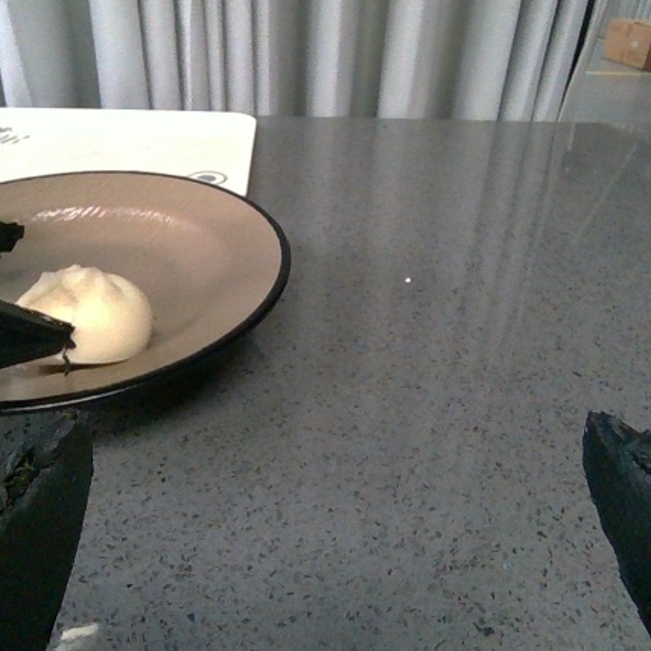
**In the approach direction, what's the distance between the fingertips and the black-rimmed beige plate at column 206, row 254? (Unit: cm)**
22.8 centimetres

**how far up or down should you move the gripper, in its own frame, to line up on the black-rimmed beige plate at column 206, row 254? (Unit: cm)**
8.1 centimetres down

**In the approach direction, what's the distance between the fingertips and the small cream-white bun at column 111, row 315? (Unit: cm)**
11.8 centimetres

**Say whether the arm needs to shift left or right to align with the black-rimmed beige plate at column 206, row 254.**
Left

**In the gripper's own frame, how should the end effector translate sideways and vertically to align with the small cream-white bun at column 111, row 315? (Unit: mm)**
70 millimetres to the left; 52 millimetres down

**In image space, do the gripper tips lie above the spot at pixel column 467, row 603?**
Yes

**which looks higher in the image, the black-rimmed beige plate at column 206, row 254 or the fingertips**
The black-rimmed beige plate at column 206, row 254

